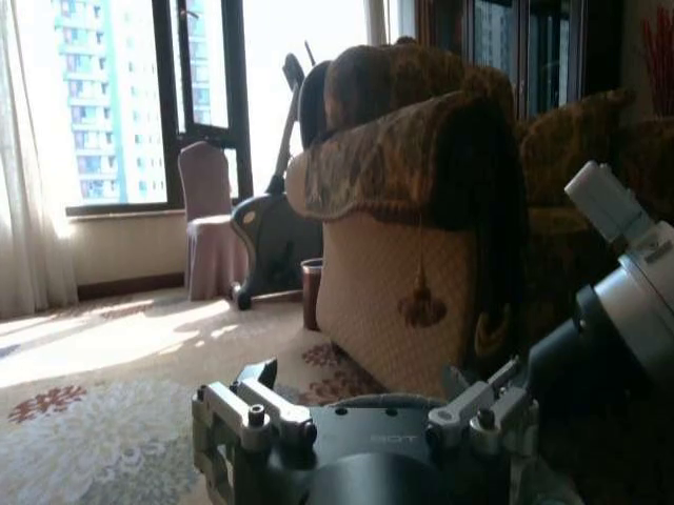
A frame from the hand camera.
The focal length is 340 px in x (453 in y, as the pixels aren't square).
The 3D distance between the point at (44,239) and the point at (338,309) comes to 7.5 feet.
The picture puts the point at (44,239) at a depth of 7.7 feet.
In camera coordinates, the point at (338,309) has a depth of 4.3 feet.
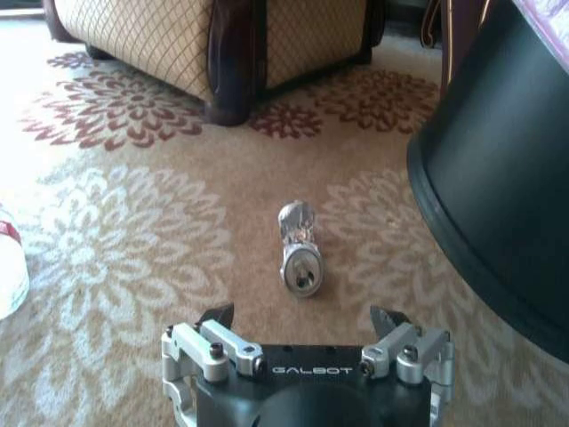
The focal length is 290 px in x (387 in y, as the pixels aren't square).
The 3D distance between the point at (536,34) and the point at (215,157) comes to 1.9 feet.
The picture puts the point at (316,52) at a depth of 3.2 feet.
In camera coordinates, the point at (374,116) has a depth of 2.9 feet.
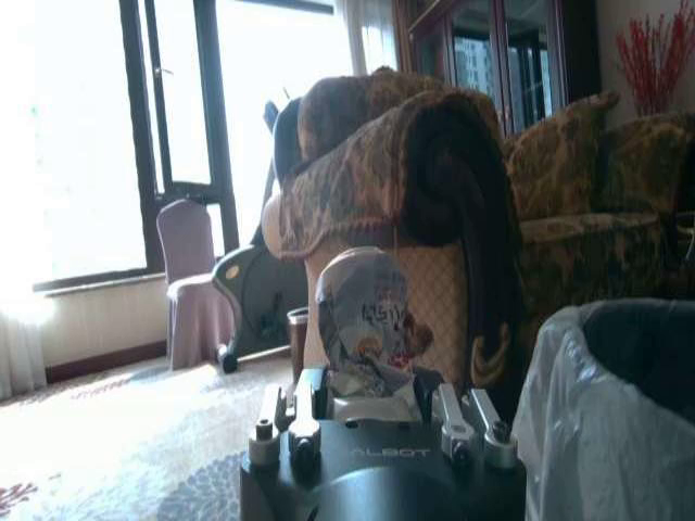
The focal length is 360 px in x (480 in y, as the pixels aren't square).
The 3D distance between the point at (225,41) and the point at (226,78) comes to 0.8 feet.
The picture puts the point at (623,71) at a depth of 7.4 feet.
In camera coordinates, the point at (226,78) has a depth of 10.0 feet.
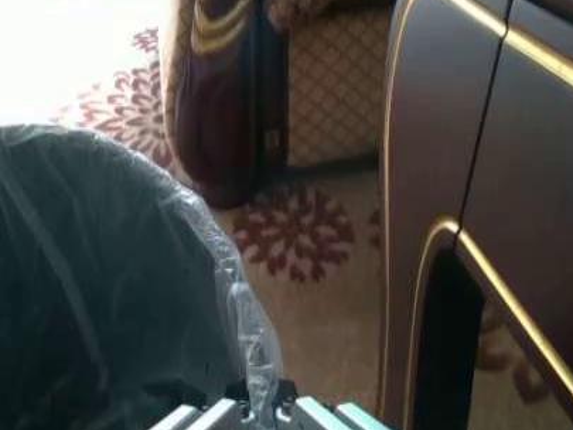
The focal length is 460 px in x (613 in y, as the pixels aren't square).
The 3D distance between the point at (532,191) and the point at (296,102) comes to 2.0 feet.
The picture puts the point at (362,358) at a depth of 2.1 feet.
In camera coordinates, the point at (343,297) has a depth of 2.3 feet.
